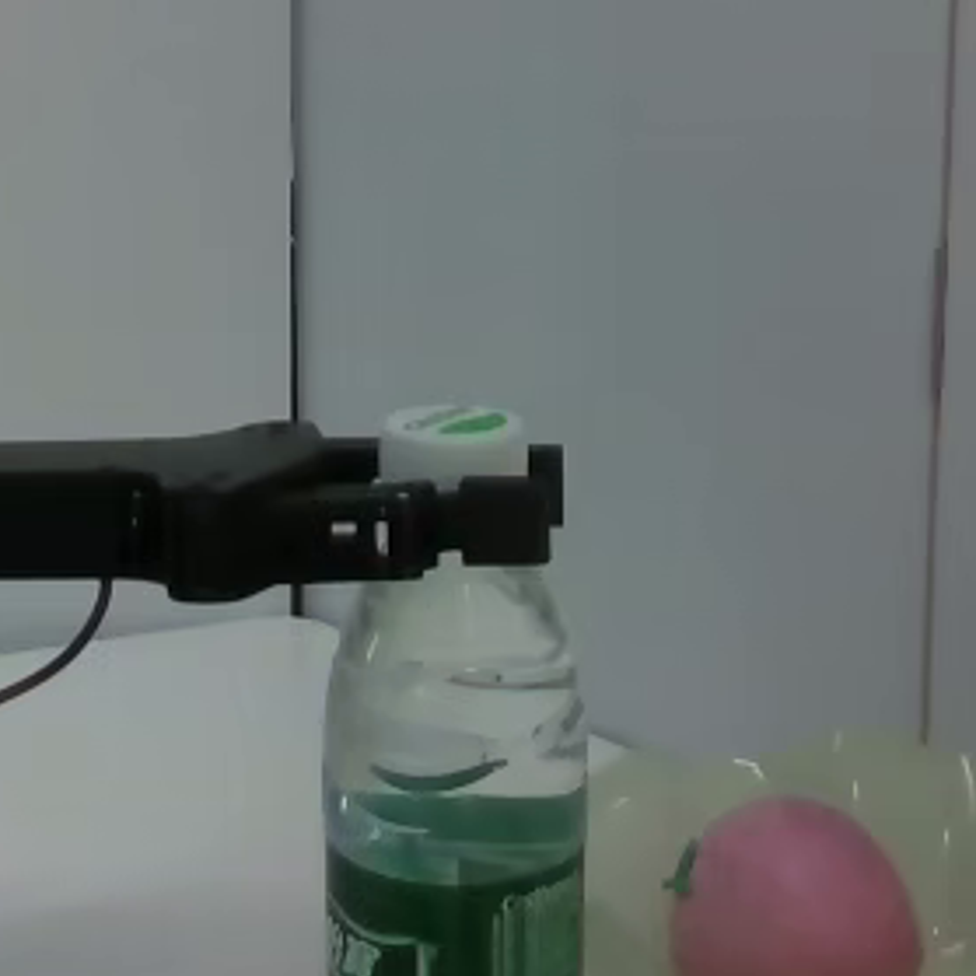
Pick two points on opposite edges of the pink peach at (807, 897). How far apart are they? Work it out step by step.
Real size: about 6.2 cm
Edges: (668, 918), (903, 884)
Size in pixels = sqrt((903 - 668)^2 + (918 - 884)^2) = 237 px
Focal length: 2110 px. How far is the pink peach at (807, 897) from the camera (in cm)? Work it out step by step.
Depth = focal length * real size / size in pixels = 2110 * 6.2 / 237 = 55.2 cm
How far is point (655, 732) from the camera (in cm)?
81.8
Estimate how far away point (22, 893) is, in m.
0.690
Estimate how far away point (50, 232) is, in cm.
96.3
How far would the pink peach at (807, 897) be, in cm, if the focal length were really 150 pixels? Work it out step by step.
Depth = focal length * real size / size in pixels = 150 * 6.2 / 237 = 3.9 cm
